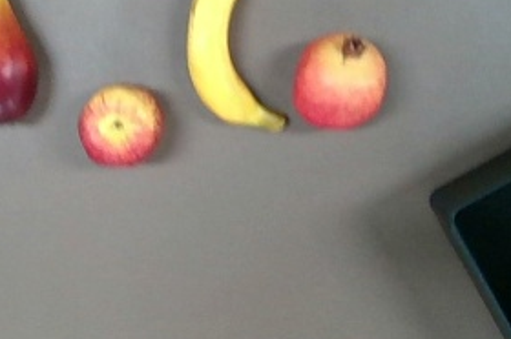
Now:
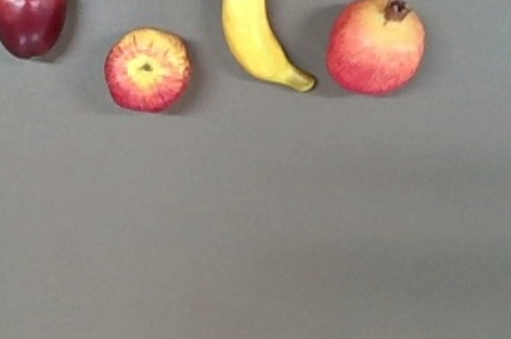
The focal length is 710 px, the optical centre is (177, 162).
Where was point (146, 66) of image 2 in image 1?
[117, 123]
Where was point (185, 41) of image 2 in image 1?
[155, 93]
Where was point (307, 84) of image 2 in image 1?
[279, 124]
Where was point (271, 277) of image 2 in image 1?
[263, 315]
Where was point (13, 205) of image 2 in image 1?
[7, 264]
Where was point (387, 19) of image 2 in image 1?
[345, 56]
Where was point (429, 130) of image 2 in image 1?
[405, 157]
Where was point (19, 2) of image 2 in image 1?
out of view
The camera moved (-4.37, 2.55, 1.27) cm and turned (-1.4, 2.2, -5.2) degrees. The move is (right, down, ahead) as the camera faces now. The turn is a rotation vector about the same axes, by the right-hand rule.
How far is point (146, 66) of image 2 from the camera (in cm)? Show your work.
Match in image 1: (117, 123)
Lens distortion: small
With the camera's turn undone = (117, 123) rotated by (1.4, -2.2, 5.2) degrees = (94, 99)
Parallax in x = 94 − 146 = -52 px
Pixels from centre = 94 − 177 = -83 px
Depth = (focal length × move right − pixels from centre × move ahead) / parallax = (710 × (-4.37) − (-83) × 1.27) / (-52) = (-3102.7 − (-105.41)) / (-52) = -2997.29 / (-52) = 57.6 cm
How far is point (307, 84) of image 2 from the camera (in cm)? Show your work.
Match in image 1: (279, 124)
Lens distortion: small
With the camera's turn undone = (279, 124) rotated by (1.4, -2.2, 5.2) degrees = (255, 115)
Parallax in x = 255 − 307 = -52 px
Pixels from centre = 255 − 177 = 78 px
Depth = (focal length × move right − pixels from centre × move ahead) / parallax = (710 × (-4.37) − 78 × 1.27) / (-52) = (-3102.7 − 99.06) / (-52) = -3201.76 / (-52) = 61.6 cm
